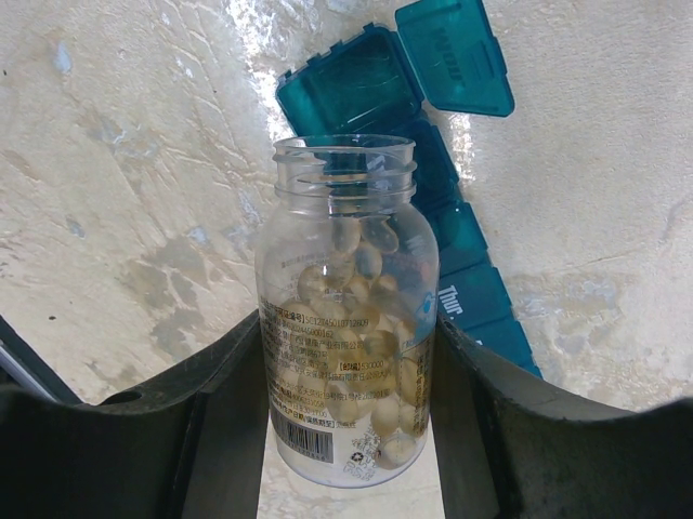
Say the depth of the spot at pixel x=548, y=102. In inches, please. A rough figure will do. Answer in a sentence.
The camera is separated from the spot at pixel x=548, y=102 by 6 inches.
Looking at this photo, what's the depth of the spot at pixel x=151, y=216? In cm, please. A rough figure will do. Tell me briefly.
The spot at pixel x=151, y=216 sits 18 centimeters from the camera.
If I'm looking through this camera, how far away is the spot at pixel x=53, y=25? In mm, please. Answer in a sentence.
The spot at pixel x=53, y=25 is at a depth of 138 millimeters.
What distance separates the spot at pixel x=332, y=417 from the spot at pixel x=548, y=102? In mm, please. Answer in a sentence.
The direct distance between the spot at pixel x=332, y=417 and the spot at pixel x=548, y=102 works out to 123 millimeters.
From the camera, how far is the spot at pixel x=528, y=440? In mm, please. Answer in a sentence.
From the lens, the spot at pixel x=528, y=440 is about 60 millimeters away.
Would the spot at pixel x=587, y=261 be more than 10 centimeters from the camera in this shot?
yes
